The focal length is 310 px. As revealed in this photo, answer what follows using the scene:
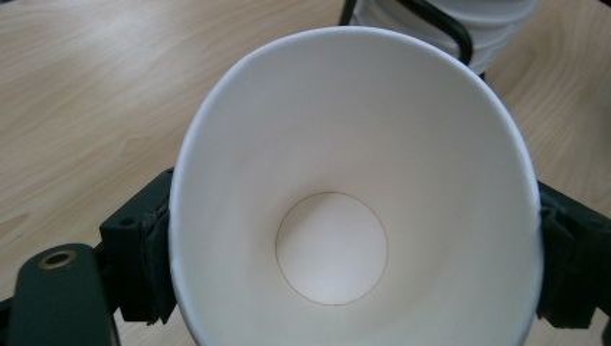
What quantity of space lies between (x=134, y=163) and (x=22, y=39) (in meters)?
0.15

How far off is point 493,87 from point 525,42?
0.365 feet

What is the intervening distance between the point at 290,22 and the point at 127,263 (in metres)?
0.31

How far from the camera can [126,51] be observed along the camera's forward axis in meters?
0.26

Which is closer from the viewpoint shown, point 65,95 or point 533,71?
point 65,95

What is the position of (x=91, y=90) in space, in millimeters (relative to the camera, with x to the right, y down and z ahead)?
(-165, -64, 240)

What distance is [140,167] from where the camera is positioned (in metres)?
0.21

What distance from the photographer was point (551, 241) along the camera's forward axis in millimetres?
66

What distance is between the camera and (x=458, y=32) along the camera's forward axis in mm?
129

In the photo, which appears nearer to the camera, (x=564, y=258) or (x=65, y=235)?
(x=564, y=258)

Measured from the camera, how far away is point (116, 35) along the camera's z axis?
0.27 metres

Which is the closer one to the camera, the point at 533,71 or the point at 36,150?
the point at 36,150

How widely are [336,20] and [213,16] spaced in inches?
5.02

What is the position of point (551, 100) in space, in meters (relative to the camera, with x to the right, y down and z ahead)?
(0.262, -0.076, 0.328)

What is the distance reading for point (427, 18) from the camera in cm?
13.3

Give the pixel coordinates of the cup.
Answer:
[346,216]

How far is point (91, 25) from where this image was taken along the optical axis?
0.893 ft

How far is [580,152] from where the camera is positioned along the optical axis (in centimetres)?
29.5
